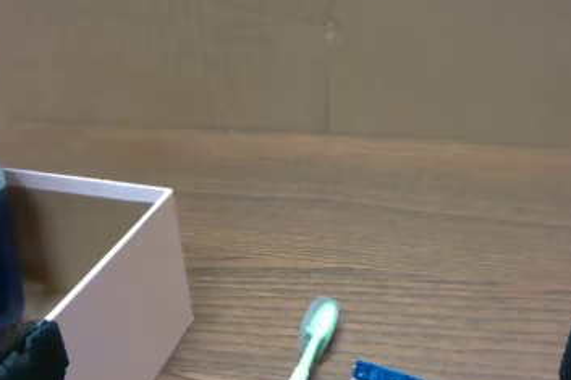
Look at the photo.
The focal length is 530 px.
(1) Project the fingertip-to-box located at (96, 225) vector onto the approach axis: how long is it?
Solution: 223 millimeters.
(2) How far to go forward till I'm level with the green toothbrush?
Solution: 194 millimeters.
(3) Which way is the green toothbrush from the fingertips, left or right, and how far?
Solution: 9 millimeters to the right.
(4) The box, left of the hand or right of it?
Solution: Left.
